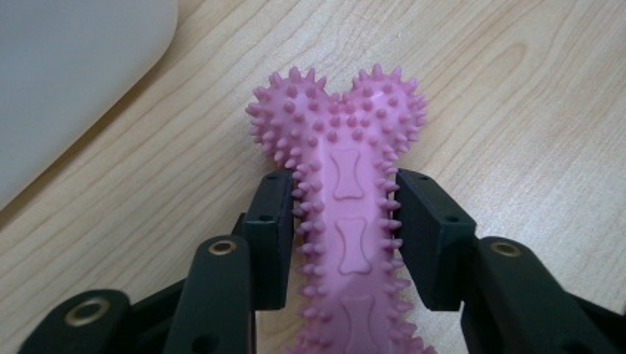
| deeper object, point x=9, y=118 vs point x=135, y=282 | Point x=135, y=282 |
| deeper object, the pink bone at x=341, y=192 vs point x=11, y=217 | Point x=11, y=217 |
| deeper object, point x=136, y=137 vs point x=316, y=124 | Point x=136, y=137 |
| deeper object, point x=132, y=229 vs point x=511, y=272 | Point x=132, y=229 |
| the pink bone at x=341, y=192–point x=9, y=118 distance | 0.096 m |
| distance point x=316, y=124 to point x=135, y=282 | 0.086 m |
